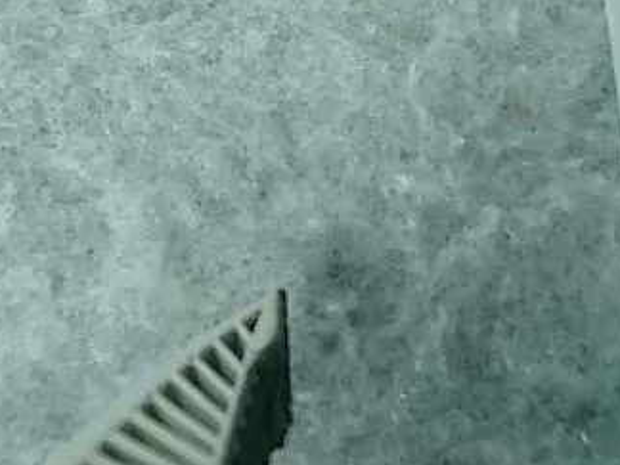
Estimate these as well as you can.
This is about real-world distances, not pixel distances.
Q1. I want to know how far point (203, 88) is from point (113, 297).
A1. 4.5 centimetres

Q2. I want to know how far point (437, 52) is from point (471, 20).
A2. 1.0 centimetres

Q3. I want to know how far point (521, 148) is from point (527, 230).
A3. 1.6 centimetres

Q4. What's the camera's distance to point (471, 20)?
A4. 17.2 centimetres

